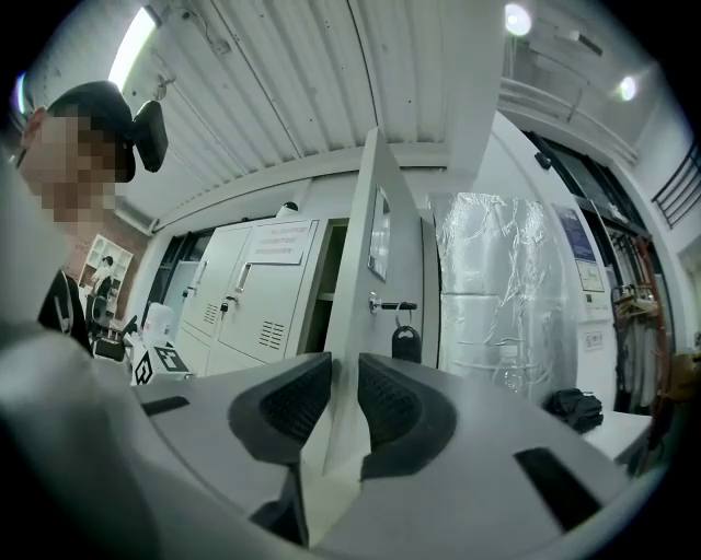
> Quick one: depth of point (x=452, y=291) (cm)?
33.8
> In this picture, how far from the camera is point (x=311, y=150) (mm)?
1263
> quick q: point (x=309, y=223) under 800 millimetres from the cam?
Yes.
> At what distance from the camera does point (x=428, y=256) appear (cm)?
35.6
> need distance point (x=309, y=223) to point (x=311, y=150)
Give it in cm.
124.9
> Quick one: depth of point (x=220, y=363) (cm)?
38.5
